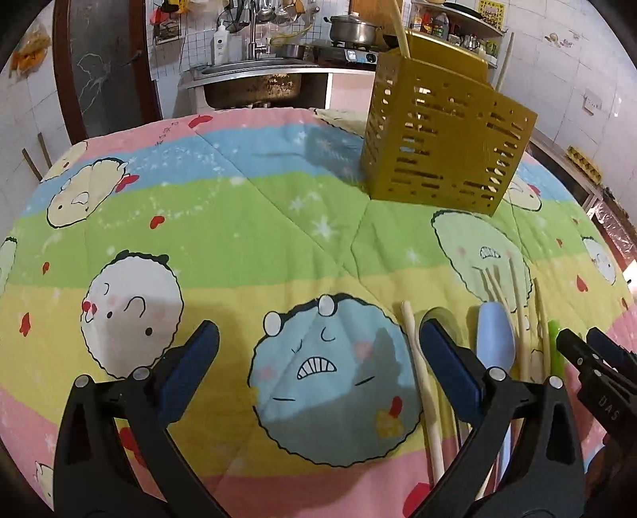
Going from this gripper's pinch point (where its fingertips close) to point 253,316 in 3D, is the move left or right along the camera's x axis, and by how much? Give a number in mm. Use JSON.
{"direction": "left", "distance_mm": 37}

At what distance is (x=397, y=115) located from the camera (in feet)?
0.519

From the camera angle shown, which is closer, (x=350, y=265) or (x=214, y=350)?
(x=214, y=350)

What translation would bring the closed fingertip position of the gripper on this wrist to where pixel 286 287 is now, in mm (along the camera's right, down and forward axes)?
(-19, -14, 20)

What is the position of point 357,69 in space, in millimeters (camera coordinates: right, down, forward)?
(177, -834, 874)

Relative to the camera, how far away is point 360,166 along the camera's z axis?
249 millimetres

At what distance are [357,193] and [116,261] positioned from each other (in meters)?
0.217

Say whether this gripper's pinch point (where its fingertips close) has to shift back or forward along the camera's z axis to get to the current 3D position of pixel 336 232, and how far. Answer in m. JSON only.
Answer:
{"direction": "forward", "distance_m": 0.052}

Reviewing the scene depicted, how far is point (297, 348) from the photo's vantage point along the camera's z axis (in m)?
0.127

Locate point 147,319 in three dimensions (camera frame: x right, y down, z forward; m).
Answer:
(-0.108, 0.041, 0.124)

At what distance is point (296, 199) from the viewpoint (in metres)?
0.202

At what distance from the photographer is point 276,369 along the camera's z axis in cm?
11.8

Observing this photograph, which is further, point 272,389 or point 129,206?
point 129,206

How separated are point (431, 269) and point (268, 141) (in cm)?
22.5

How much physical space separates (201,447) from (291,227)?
0.517 feet

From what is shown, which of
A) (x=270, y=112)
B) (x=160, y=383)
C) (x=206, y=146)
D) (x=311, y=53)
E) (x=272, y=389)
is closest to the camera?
(x=160, y=383)

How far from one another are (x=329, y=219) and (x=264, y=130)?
0.179 metres

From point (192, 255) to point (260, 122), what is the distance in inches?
9.11

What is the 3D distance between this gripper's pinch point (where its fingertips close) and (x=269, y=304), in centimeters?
3.2

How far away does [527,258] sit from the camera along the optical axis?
186 millimetres

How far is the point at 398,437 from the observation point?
0.311 feet

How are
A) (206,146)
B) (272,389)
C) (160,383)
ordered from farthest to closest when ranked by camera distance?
(206,146) → (272,389) → (160,383)

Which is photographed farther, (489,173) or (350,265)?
(489,173)

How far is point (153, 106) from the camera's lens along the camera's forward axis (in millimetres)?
1001

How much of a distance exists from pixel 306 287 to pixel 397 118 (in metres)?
0.141

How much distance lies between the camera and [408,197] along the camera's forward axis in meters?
0.215

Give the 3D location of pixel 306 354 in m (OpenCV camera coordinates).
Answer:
(-0.006, 0.054, 0.125)
